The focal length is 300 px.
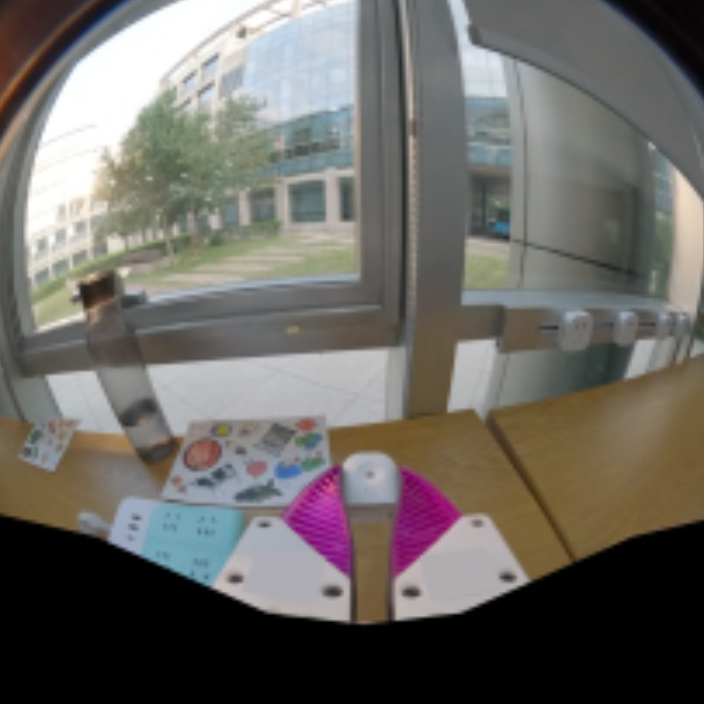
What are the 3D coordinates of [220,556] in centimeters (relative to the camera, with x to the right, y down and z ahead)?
(-11.6, 17.6, 19.7)

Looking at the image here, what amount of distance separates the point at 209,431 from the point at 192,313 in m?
0.17

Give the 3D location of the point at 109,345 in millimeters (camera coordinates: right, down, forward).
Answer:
(-272, -7, 254)

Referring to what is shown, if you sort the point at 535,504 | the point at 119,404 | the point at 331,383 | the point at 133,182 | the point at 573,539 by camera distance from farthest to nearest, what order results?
the point at 331,383, the point at 133,182, the point at 119,404, the point at 535,504, the point at 573,539

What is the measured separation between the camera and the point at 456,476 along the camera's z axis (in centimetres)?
31.0

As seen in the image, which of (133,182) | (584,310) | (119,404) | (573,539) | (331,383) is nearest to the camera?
(573,539)

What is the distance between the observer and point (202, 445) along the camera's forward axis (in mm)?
361

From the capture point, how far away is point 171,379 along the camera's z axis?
7.256 ft

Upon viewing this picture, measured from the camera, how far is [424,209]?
0.960ft

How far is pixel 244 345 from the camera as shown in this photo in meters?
0.41

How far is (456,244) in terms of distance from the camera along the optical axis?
31.3cm

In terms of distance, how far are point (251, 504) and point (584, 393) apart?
53.7 centimetres

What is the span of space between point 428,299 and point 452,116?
0.22 metres

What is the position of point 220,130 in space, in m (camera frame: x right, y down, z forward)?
(-0.193, -0.314, 0.311)

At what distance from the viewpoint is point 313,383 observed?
6.933 ft

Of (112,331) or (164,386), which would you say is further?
(164,386)

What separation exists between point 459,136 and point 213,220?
0.34 meters

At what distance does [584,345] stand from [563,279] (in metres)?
0.20

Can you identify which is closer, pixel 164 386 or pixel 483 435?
pixel 483 435

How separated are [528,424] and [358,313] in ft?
0.94

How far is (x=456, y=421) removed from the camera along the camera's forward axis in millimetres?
397

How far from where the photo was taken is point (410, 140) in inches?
10.53

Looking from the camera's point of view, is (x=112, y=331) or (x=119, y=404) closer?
(x=112, y=331)
